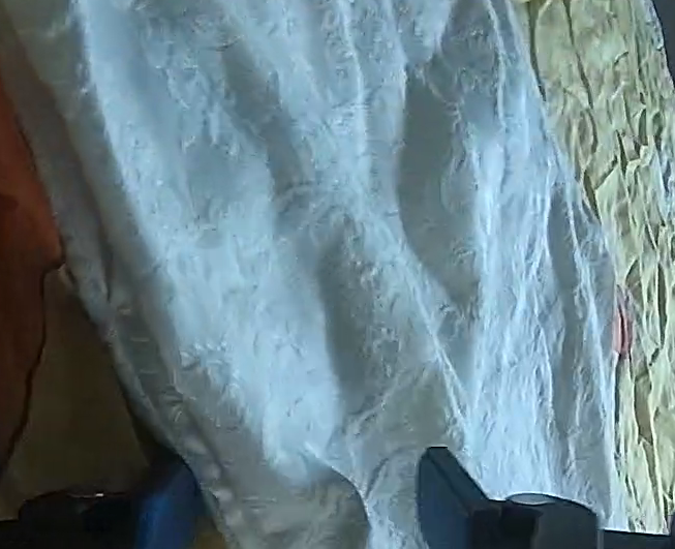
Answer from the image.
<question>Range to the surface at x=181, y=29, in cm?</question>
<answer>Roughly 14.7 cm from the viewpoint.</answer>
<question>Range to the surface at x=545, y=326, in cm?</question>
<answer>Roughly 29.6 cm from the viewpoint.</answer>
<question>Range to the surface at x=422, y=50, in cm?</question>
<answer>Roughly 22.8 cm from the viewpoint.</answer>
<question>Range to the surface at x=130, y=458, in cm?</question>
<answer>Roughly 13.5 cm from the viewpoint.</answer>
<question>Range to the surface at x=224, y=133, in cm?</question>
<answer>Roughly 15.3 cm from the viewpoint.</answer>
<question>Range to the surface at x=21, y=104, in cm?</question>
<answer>Roughly 11.5 cm from the viewpoint.</answer>
